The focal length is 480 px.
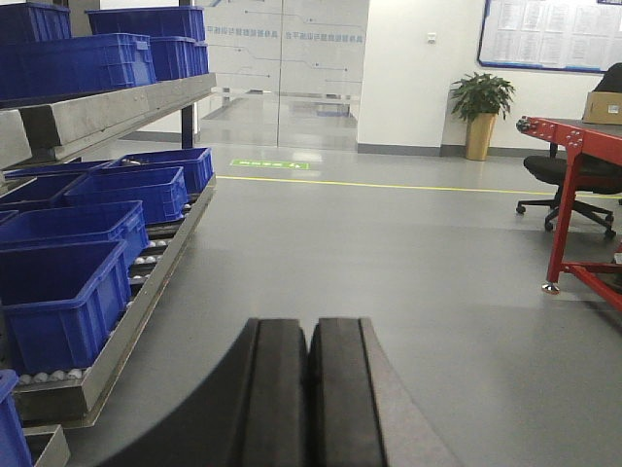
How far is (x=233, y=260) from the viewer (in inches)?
96.92

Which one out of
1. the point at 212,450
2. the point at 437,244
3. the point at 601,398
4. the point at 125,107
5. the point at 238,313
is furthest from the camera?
the point at 437,244

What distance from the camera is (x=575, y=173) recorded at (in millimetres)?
2183

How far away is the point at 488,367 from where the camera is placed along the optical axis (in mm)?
1714

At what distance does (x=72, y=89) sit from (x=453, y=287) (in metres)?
1.815

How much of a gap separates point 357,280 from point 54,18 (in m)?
1.699

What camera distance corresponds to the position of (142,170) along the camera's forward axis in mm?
2183

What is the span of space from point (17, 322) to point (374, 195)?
307.0cm

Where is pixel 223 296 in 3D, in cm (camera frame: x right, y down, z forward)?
(-35.0, 37.4, 209.2)

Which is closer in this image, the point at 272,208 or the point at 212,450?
the point at 212,450

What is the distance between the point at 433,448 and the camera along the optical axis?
76mm

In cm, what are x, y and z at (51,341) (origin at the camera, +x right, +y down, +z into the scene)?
(-53.3, 27.5, 101.1)

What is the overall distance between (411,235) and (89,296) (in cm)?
221.6

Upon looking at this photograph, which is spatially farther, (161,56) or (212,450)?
(161,56)

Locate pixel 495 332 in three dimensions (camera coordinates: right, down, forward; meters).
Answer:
(0.779, 0.490, 1.940)

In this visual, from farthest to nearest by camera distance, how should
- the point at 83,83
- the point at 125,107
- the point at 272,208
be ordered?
the point at 272,208
the point at 83,83
the point at 125,107

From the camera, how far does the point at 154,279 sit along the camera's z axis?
1.449 m

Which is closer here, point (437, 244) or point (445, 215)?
point (437, 244)

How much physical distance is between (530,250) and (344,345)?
119.47 inches

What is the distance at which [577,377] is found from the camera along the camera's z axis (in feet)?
5.548

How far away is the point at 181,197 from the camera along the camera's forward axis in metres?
2.099

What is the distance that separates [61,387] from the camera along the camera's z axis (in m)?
0.948

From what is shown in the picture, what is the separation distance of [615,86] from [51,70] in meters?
3.460
